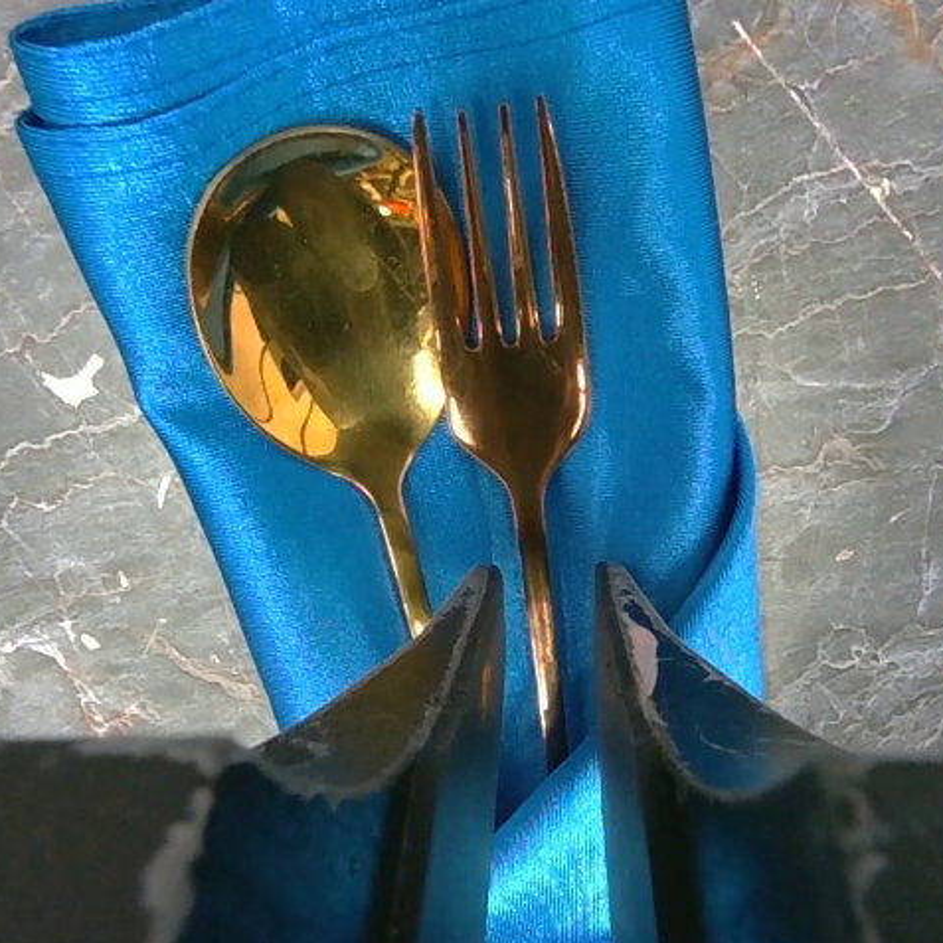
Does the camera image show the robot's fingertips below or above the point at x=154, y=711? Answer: The robot's fingertips appear above the point at x=154, y=711 in the camera image.
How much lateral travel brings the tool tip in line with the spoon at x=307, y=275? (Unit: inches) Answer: My estimate is 1.4 inches left.
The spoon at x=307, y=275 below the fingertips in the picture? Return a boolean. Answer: False.
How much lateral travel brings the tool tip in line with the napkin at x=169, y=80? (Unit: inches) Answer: My estimate is 2.0 inches left.
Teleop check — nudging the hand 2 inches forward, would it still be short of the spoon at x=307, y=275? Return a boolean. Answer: False
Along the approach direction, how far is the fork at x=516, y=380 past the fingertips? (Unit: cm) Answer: Close to 1.7 centimetres.
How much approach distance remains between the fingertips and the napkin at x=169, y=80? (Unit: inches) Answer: I'd say 1.4 inches.
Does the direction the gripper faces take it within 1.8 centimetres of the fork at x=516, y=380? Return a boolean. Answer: False
